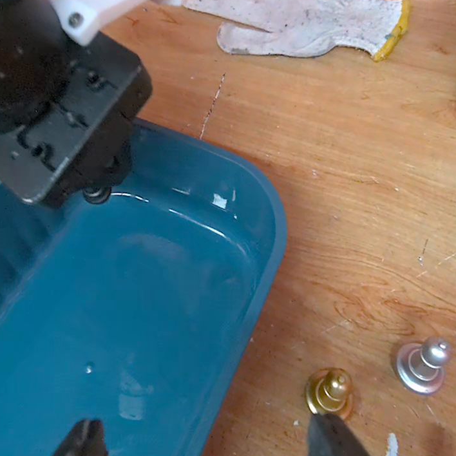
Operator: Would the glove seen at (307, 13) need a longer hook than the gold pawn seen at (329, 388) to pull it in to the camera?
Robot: yes
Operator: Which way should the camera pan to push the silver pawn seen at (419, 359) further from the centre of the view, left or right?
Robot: left
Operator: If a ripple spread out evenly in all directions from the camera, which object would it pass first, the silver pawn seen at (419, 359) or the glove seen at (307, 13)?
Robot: the silver pawn
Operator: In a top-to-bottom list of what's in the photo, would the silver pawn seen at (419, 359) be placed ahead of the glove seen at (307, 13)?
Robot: no
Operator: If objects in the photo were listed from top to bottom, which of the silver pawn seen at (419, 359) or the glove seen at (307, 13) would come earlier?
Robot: the glove
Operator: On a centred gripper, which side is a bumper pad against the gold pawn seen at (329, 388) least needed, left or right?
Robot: left
